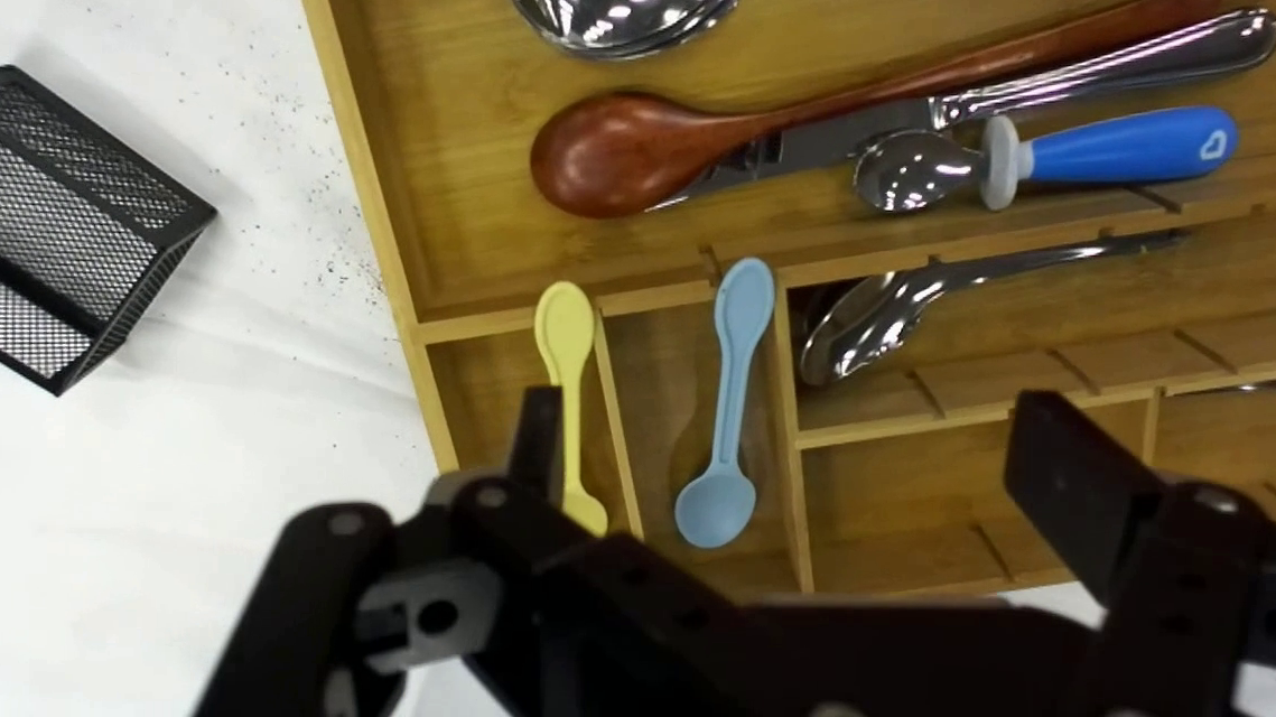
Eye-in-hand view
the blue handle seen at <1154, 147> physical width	2.1 centimeters
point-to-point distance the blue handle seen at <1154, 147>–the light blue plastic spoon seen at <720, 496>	19.3 centimeters
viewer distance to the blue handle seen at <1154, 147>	27.2 centimeters
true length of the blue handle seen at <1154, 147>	6.9 centimeters
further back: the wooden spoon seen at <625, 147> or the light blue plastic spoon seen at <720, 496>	the light blue plastic spoon
